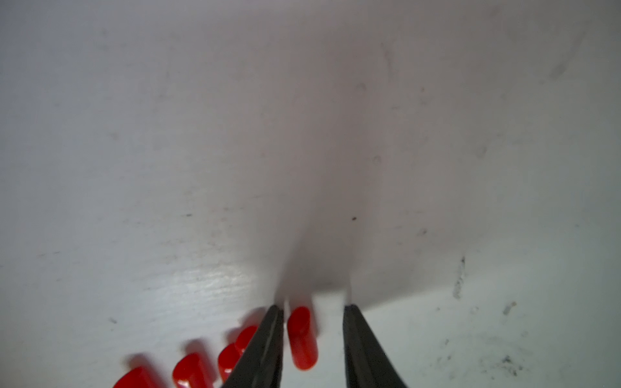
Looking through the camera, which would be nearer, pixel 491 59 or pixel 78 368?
pixel 491 59

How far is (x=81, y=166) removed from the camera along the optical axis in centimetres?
7.2

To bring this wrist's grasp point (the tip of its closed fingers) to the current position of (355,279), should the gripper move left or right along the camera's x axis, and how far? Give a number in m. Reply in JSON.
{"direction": "right", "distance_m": 0.019}

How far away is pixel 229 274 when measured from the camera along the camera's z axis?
8.9 centimetres

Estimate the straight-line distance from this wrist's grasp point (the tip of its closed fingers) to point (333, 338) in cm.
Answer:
1.9

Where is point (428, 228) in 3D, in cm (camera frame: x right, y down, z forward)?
(4.9, 1.4, 9.0)

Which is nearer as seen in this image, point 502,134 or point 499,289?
point 502,134

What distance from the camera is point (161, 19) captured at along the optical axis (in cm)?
6.3

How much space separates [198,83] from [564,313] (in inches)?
7.53

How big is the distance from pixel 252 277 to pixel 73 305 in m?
0.071

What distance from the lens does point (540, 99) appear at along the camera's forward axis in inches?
3.11

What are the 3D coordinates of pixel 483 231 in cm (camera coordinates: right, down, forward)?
(7.4, 1.5, 9.3)

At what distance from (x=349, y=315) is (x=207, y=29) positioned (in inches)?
4.15

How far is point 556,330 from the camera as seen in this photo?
0.113 m

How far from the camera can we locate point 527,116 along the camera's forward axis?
0.080m

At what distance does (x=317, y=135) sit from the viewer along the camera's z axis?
3.01 inches

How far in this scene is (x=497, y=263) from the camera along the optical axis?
0.322 feet

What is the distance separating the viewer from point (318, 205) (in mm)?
84

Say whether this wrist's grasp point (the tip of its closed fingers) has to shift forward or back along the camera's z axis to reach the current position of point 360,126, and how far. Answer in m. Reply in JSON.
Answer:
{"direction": "back", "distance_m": 0.018}

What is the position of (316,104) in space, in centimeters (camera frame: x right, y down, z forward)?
(0.2, -2.8, 7.4)

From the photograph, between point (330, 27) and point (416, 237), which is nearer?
point (330, 27)

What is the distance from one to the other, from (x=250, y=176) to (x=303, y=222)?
0.086 feet

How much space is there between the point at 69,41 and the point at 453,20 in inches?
4.58

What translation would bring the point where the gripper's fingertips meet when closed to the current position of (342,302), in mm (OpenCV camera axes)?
(14, -4, 3)
